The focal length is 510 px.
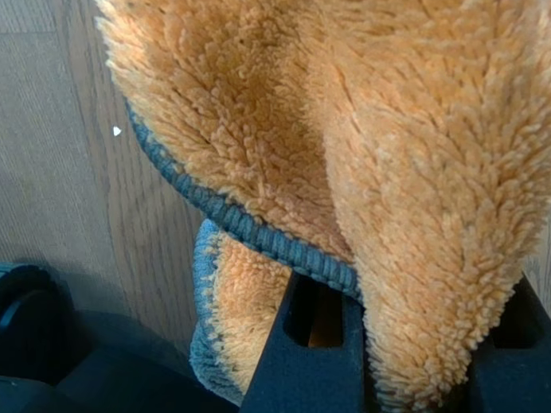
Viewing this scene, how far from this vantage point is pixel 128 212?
0.494 metres

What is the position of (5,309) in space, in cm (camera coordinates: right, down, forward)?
(-22.9, 8.8, 47.7)

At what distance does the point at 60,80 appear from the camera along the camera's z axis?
0.451 metres

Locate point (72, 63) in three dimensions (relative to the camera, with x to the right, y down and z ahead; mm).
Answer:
(-162, -116, 443)

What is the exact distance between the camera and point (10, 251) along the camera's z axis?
1.763 feet

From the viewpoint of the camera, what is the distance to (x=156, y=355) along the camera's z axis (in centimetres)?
56.3

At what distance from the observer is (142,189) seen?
48.1 centimetres

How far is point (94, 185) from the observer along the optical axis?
19.25 inches

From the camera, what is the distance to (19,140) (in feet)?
1.583

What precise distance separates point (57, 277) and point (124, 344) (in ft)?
0.315

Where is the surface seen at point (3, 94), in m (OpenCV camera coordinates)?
(-0.225, -0.094, 0.466)

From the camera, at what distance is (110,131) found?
463mm

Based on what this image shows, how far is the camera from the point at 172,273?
1.691 ft
